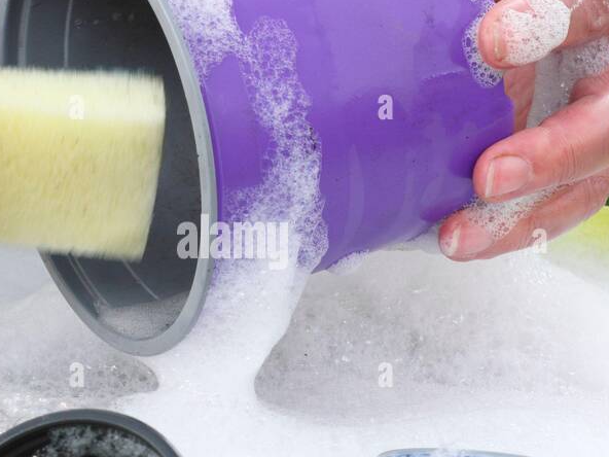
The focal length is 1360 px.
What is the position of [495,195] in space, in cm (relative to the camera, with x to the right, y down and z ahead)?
(11, -2, 78)

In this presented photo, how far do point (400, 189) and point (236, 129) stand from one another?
121 mm

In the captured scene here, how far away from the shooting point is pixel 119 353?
922mm

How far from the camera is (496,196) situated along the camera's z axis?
2.56 ft

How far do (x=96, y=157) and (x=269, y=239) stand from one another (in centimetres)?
10

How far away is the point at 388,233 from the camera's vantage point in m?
0.77

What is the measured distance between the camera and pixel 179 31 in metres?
0.66

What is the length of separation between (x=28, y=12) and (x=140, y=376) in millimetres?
246

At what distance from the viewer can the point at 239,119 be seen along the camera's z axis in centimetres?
67

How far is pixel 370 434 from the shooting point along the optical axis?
2.57 ft

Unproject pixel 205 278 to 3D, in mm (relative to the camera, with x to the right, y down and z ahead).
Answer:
(-51, 25, 692)

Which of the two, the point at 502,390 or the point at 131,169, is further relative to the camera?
the point at 502,390

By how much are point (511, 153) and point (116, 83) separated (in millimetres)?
227

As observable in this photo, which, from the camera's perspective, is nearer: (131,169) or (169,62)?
(131,169)

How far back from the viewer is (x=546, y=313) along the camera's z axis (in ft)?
3.04

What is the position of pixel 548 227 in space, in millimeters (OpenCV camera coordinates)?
(155, 0, 879)

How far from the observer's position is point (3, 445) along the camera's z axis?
58 centimetres

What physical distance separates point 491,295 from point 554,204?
101 millimetres

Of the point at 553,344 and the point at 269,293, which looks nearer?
the point at 269,293

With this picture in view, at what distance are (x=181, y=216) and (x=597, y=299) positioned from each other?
0.96 ft

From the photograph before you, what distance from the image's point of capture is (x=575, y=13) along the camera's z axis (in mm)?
811
